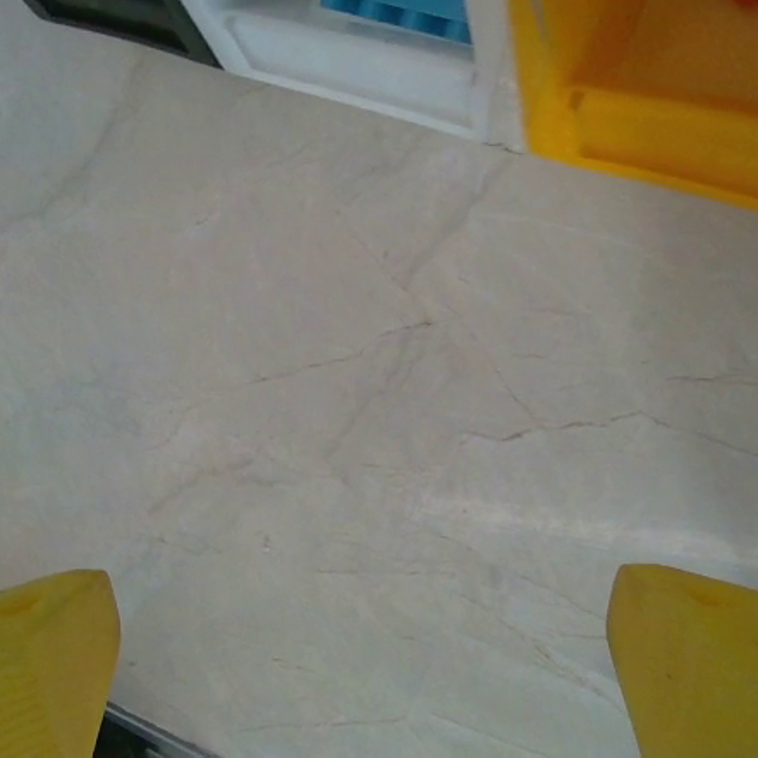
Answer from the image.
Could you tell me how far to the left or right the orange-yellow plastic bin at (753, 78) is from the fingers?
10.7 centimetres right.
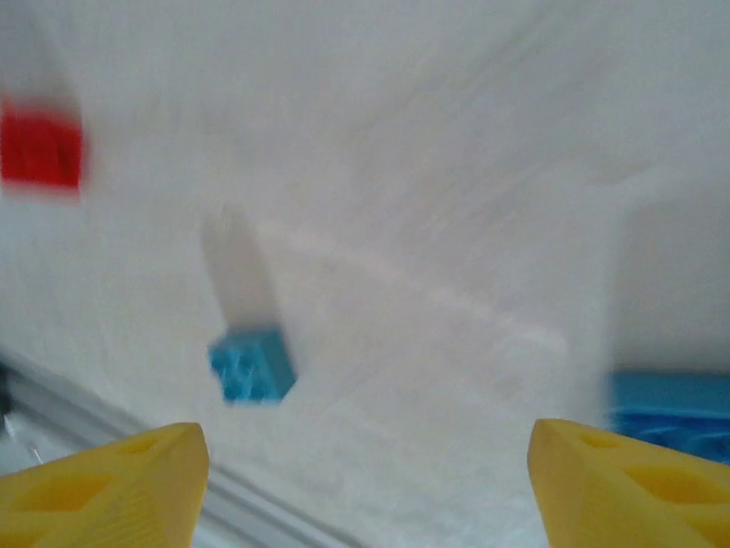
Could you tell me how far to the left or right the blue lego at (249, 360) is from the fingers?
5.4 centimetres left.
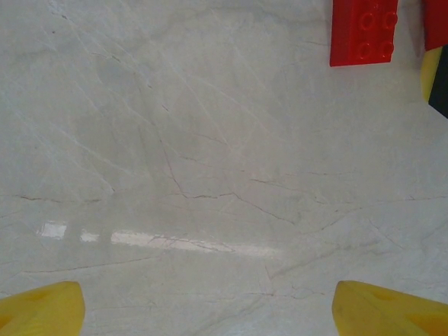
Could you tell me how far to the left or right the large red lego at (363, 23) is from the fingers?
9.4 centimetres right.
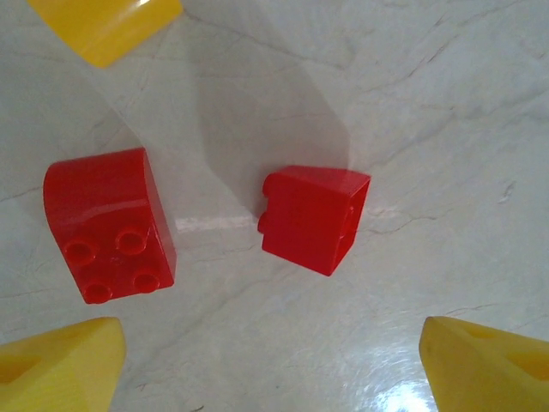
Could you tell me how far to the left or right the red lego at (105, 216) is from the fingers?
5.2 centimetres left.
